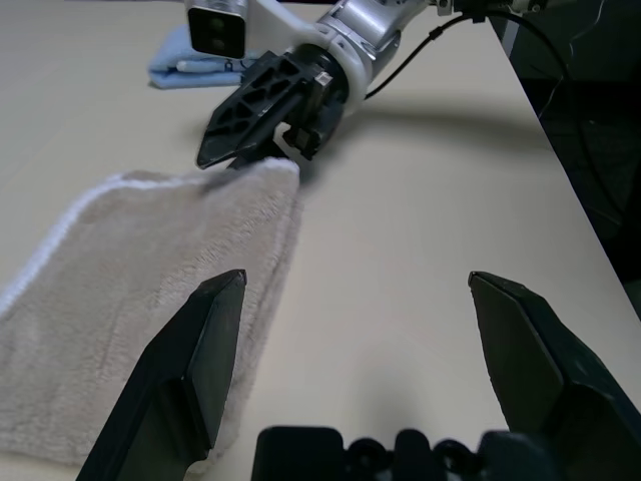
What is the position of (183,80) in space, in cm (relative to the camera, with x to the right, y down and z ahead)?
(-15.8, -18.7, 44.9)

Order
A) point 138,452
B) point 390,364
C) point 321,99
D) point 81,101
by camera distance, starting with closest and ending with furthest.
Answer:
point 138,452, point 390,364, point 321,99, point 81,101

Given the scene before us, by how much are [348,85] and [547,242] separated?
0.178 meters

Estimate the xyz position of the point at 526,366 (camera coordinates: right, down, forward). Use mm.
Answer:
(45, 27, 86)

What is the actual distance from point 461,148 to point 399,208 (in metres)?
0.101

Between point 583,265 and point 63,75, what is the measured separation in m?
0.595

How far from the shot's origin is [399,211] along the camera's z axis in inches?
11.11

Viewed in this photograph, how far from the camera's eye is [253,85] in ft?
0.866

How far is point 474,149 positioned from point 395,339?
20.5 cm

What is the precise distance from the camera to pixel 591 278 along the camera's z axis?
235 millimetres

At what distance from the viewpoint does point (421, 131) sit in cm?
35.9

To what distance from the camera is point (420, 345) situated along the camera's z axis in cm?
20.7

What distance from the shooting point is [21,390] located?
187 millimetres

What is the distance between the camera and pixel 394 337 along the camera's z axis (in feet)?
0.693

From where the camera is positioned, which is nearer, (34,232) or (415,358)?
(415,358)

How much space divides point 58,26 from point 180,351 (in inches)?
31.30

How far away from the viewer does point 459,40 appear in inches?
20.56

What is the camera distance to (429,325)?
0.215 metres

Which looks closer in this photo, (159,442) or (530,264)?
(159,442)

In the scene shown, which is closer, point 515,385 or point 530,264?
point 515,385

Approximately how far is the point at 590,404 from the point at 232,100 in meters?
0.246

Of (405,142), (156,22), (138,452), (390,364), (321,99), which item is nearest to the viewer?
(138,452)

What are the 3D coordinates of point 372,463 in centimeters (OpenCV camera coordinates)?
(0.8, 3.5, 6.2)
